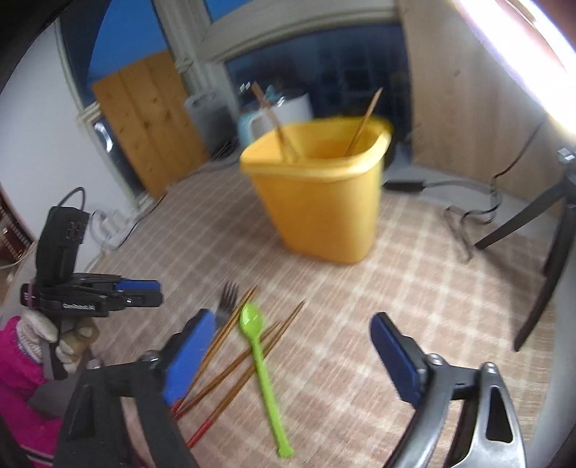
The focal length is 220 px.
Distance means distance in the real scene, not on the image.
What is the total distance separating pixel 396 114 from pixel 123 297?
0.625 metres

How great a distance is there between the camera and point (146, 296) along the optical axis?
0.195 metres

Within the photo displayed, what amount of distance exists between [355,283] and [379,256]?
0.049 m

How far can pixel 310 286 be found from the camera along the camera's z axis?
0.260 meters

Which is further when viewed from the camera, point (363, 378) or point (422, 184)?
point (422, 184)

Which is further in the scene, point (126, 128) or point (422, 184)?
point (126, 128)

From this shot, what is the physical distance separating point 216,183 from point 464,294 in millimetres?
552

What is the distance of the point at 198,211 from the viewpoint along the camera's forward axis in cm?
45.0

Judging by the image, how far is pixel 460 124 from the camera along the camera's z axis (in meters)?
0.260

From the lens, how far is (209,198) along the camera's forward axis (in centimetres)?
47.3

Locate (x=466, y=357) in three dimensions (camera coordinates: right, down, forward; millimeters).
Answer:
(176, 107, 149)

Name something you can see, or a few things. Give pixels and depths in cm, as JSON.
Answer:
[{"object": "green spoon", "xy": [259, 359], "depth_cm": 20.6}, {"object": "yellow bin", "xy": [324, 194], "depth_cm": 18.4}]

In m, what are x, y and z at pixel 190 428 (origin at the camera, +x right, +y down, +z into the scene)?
(-0.110, 0.198, 0.167)

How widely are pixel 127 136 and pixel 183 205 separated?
291 millimetres

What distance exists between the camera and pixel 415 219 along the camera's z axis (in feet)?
0.925

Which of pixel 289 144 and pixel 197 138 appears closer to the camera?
pixel 289 144

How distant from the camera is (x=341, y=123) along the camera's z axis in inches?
8.77

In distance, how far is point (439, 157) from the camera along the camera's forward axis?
0.332m
